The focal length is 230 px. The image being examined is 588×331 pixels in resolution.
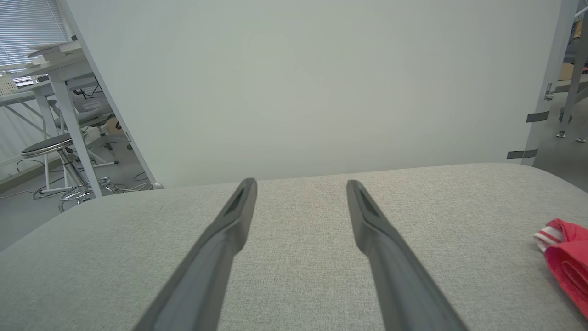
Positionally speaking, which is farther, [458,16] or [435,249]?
[458,16]

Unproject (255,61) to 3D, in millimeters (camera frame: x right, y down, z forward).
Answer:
(-97, -267, 583)

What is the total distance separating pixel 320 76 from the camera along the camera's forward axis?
56.4 cm

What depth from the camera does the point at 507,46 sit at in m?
0.45

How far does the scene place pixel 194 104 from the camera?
0.69 meters

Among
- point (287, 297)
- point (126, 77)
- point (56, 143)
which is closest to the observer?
point (287, 297)

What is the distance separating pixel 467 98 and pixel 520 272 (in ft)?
1.42

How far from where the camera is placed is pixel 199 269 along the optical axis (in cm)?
6.5

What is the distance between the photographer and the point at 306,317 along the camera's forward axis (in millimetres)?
211

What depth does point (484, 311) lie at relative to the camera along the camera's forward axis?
0.19m

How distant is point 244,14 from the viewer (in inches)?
21.07

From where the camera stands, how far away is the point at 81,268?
0.33m

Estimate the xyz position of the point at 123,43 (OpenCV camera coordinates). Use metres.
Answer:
(-0.498, -0.356, 0.644)

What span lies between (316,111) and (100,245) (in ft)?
1.75

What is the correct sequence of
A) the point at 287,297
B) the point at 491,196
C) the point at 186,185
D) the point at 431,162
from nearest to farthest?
the point at 287,297 → the point at 491,196 → the point at 431,162 → the point at 186,185

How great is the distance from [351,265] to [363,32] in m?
0.48

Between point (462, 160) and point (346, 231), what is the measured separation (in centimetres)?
47.5

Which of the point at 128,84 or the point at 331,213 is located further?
the point at 128,84

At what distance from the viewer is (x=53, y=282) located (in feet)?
1.03

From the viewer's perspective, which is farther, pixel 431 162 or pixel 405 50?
pixel 431 162

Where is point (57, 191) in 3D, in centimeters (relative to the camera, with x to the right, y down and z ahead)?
(-190.0, 21.3, 174.0)

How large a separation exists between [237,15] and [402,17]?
0.37m

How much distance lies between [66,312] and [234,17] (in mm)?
625
